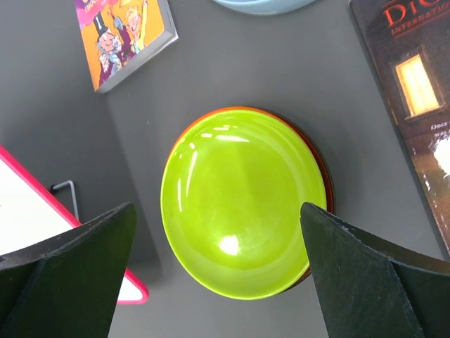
Question: left or right for the lime-yellow plate seen at column 241, row 172
Answer: Right

Question: What distance along the pointing axis separates the jaws from the lime-yellow plate seen at column 241, row 172? Roughly is fine.
Answer: ~7 cm

Question: Estimate the straight-line distance from the gripper tips to the cartoon-cover book seen at column 124, row 32. Roughly is fine.
Answer: ~26 cm

